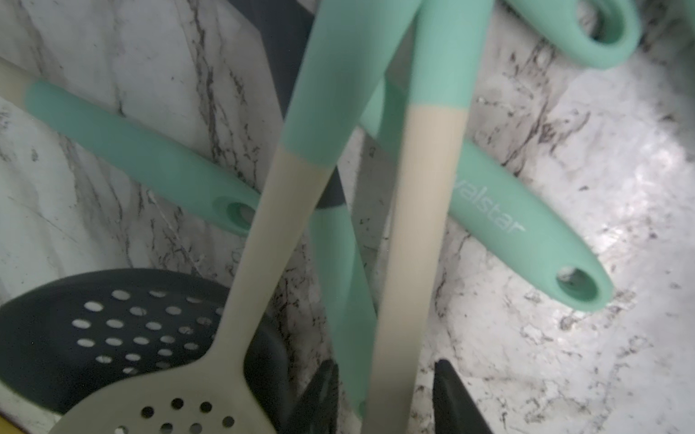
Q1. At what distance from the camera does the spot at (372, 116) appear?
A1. around 8.8 centimetres

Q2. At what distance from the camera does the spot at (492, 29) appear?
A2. around 7.9 centimetres

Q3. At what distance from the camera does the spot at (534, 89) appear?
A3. around 8.0 centimetres

